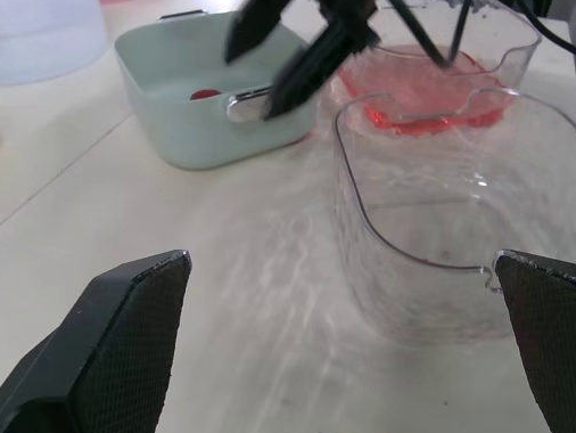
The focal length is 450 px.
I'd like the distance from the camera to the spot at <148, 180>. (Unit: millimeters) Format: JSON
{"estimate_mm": 338}
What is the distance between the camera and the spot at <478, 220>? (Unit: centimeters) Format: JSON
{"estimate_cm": 30.7}
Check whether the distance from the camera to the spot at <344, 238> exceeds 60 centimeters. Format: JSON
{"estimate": false}
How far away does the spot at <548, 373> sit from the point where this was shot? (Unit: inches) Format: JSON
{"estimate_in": 3.1}
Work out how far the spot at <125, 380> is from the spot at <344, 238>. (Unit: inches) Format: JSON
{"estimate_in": 9.1}
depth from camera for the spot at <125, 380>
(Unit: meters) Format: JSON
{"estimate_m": 0.067}
